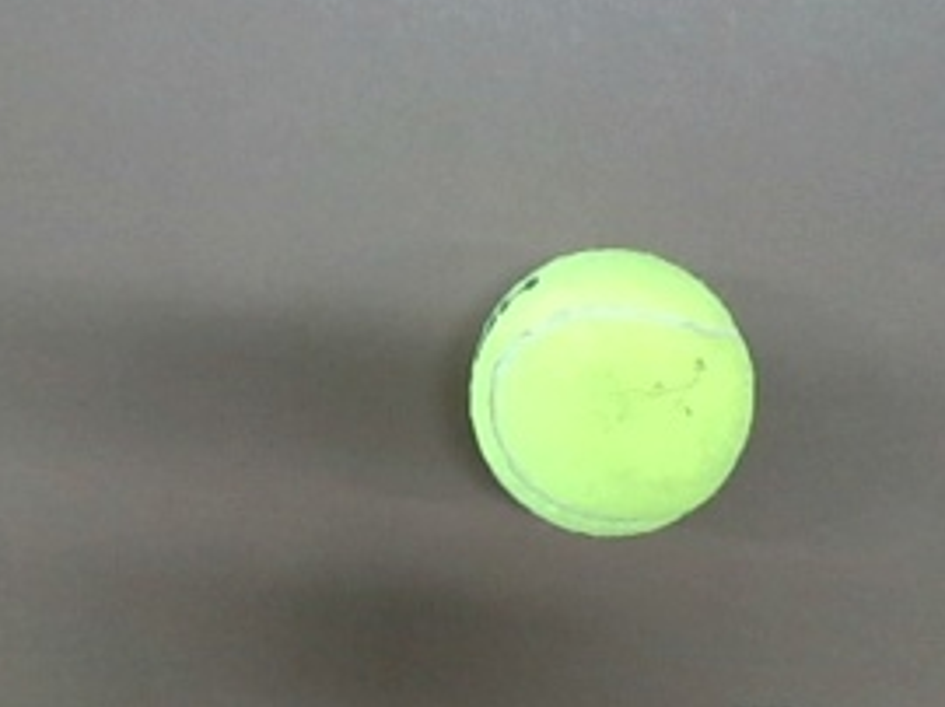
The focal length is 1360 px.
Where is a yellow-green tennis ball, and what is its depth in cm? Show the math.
Pixel: (610, 393)
Edge pixels: (470, 392), (754, 392)
Span in the image = 754 - 470 = 284 px
Physical span ≈ 6.4 cm
Depth = focal length × physical span / span in the image = 1360 × 6.4 / 284 = 30.6 cm
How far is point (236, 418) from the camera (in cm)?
35.0
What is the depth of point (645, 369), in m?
0.30
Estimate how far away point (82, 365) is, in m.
0.35
